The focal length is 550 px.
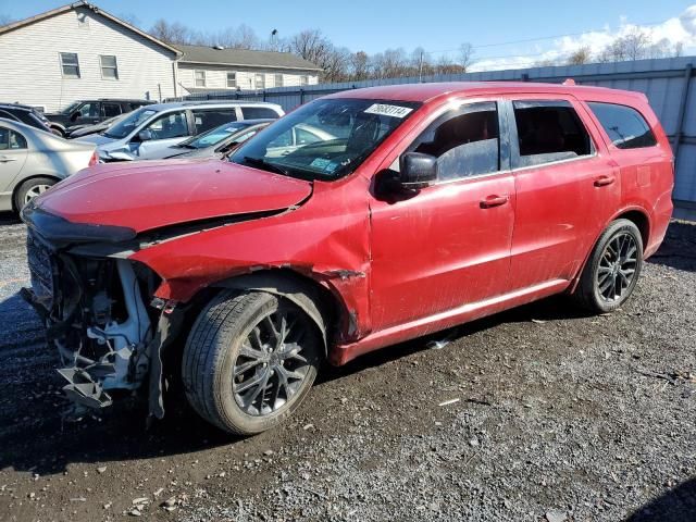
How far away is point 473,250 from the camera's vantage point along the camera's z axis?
361cm

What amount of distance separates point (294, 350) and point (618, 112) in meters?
3.47

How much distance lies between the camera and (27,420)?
10.3 feet

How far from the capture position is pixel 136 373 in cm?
273

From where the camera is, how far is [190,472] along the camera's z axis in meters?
2.78

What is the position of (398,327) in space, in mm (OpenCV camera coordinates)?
(317, 419, 3451)

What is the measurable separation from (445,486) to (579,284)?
8.30 feet

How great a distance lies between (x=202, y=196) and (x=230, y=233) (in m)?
0.29

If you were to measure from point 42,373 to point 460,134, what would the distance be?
3.18 meters

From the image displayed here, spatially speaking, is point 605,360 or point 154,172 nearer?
point 154,172

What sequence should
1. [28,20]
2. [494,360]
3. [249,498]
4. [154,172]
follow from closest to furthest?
[249,498], [154,172], [494,360], [28,20]

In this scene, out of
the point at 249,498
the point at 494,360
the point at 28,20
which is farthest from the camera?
the point at 28,20

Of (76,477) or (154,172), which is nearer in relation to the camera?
(76,477)

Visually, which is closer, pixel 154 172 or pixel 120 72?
pixel 154 172

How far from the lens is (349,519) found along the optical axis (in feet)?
8.14

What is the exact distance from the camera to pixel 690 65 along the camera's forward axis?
342 inches

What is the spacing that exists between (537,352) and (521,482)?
5.11 feet

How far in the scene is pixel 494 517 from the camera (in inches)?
98.7

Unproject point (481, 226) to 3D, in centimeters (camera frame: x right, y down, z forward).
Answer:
(87, -22, 360)

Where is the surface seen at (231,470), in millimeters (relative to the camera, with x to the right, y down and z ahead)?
(-595, 1066, 2805)

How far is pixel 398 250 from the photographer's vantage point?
3.26m

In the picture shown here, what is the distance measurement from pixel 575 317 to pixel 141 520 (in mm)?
3786

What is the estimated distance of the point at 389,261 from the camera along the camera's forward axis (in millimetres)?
3234
